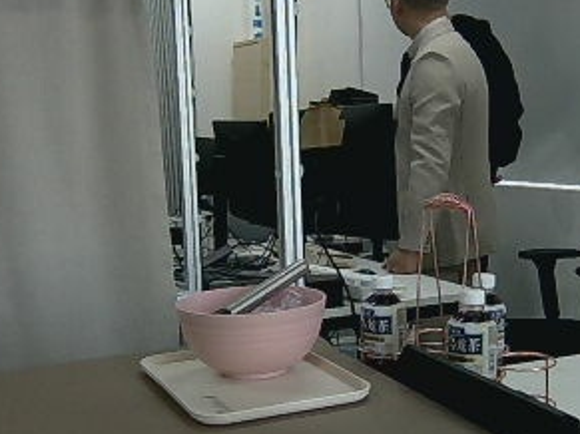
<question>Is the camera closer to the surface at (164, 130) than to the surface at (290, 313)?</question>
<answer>no</answer>
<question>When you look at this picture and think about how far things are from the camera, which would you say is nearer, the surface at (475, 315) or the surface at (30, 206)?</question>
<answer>the surface at (475, 315)</answer>
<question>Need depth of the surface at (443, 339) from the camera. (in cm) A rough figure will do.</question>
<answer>118 cm</answer>
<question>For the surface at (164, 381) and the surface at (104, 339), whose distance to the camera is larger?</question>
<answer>the surface at (104, 339)</answer>
